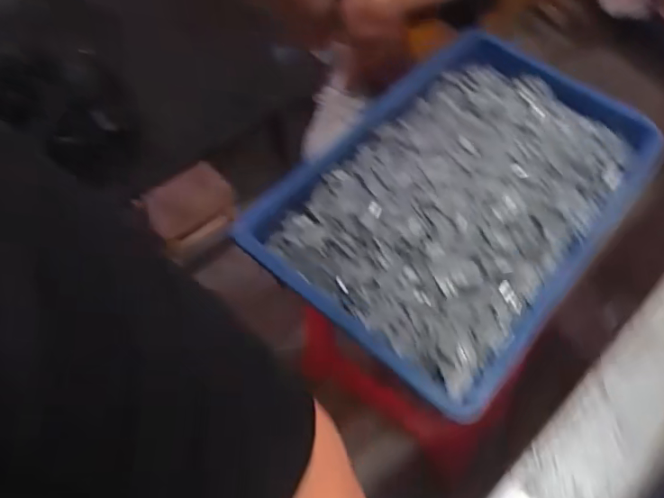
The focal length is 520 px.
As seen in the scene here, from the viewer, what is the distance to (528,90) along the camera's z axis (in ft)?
2.125

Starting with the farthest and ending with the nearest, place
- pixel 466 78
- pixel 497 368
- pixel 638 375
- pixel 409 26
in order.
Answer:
pixel 409 26
pixel 466 78
pixel 497 368
pixel 638 375

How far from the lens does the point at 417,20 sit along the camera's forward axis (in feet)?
3.597

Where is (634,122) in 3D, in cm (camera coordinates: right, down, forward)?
(37.3, -15.7, 58.3)

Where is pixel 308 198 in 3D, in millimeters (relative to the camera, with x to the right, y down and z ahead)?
(-24, -58, 596)

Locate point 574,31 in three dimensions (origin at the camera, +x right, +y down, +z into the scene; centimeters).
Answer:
(84.0, -75.4, 166.0)

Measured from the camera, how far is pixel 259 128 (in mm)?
1140

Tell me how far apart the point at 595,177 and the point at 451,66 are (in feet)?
0.849

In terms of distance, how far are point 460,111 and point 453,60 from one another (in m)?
0.107

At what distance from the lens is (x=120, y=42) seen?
3.142ft

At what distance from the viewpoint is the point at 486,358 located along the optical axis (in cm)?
47.3

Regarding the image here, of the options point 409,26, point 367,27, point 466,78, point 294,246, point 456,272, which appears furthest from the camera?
point 409,26

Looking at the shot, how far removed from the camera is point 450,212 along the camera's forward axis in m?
0.541

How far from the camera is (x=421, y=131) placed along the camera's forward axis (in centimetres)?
62.0

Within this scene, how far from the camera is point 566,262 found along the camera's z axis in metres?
0.523

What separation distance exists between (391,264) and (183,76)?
724 millimetres

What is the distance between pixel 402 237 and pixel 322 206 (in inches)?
4.14

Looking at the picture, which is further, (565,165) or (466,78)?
(466,78)

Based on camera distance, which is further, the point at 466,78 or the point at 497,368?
the point at 466,78

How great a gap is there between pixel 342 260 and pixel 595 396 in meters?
0.290

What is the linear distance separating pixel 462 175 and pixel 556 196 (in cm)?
10.9

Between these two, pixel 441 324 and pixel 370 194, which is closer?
pixel 441 324

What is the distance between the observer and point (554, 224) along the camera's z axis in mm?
539
